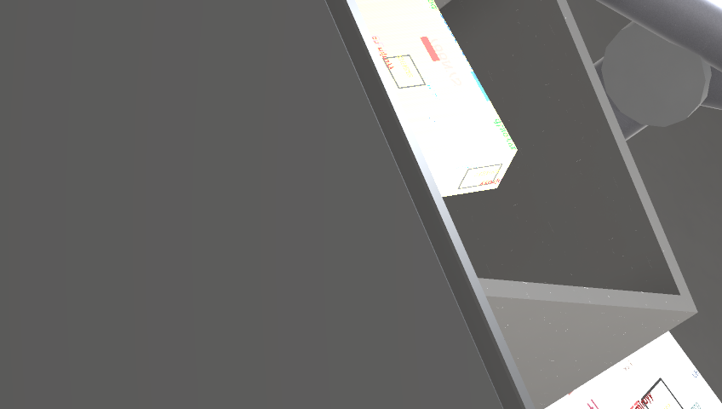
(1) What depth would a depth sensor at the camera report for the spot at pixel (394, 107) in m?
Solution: 1.00m
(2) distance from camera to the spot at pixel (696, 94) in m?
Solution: 1.79m
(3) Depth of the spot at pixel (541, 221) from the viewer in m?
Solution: 1.65m
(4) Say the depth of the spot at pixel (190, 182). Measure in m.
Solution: 1.07m
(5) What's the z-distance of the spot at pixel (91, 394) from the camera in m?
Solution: 1.11m
